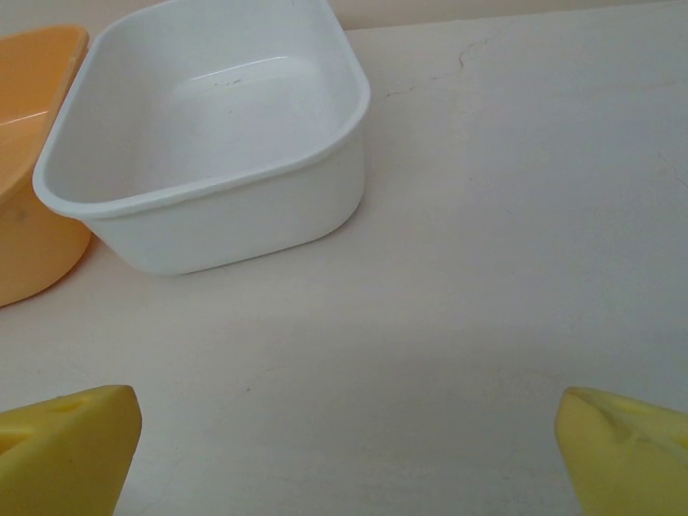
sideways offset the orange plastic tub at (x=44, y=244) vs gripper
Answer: 15.6 centimetres left, roughly.
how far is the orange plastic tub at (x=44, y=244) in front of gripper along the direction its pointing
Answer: Roughly 12.5 centimetres ahead of the tips.
